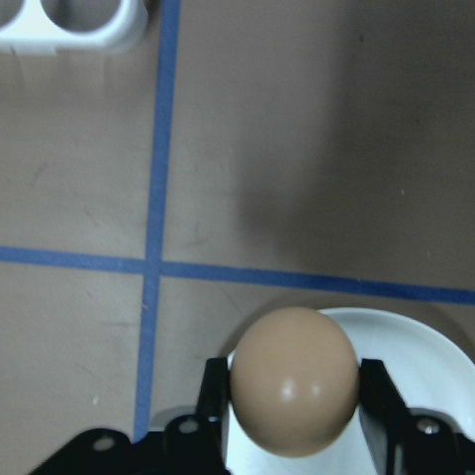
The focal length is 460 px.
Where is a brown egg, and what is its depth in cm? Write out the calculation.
Pixel: (293, 366)
Edges: (231, 382), (357, 382)
Size in pixels = 357 − 231 = 126 px
Actual size ≈ 3.9 cm
Depth = focal length × actual size / size in pixels = 460 × 3.9 / 126 = 14.2 cm
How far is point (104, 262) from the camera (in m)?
0.273
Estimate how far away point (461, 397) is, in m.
0.275
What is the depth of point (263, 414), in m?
0.134
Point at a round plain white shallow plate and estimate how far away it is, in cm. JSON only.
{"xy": [434, 376], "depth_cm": 27.5}
